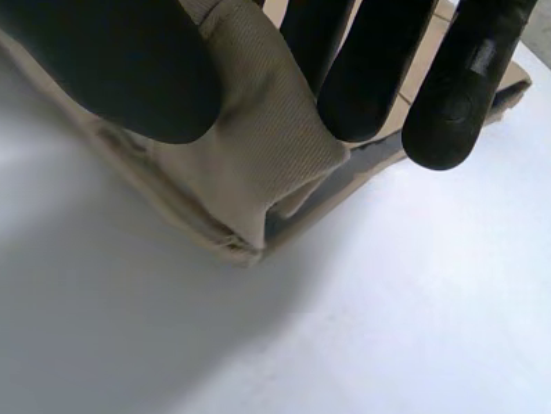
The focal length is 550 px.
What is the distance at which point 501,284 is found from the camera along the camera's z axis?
265 millimetres

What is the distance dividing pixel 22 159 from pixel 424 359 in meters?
0.15

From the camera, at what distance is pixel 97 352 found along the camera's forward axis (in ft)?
0.48

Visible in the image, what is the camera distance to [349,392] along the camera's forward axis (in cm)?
18.0

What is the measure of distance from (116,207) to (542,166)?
324 millimetres

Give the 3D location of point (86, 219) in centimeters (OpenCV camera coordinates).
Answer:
(-5.7, 0.4, 16.5)

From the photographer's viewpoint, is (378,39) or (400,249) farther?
(400,249)

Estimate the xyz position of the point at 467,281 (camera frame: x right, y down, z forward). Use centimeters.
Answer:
(8.7, 3.3, 25.1)

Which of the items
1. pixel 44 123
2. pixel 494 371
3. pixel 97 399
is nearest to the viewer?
pixel 97 399

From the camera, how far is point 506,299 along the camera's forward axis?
259 mm

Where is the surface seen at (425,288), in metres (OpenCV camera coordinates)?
(0.062, 0.034, 0.231)

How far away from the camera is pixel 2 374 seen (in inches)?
5.12

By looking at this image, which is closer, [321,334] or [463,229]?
[321,334]

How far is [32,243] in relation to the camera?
0.499 ft

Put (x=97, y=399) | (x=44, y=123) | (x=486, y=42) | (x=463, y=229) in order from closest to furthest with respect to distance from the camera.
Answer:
(x=486, y=42), (x=97, y=399), (x=44, y=123), (x=463, y=229)

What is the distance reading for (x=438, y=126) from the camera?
11.3cm

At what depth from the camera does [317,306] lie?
0.635ft

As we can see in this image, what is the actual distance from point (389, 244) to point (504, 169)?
0.507 ft

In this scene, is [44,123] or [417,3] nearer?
[417,3]

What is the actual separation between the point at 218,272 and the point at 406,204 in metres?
0.12

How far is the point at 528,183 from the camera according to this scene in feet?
1.17

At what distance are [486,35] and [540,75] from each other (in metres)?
0.52
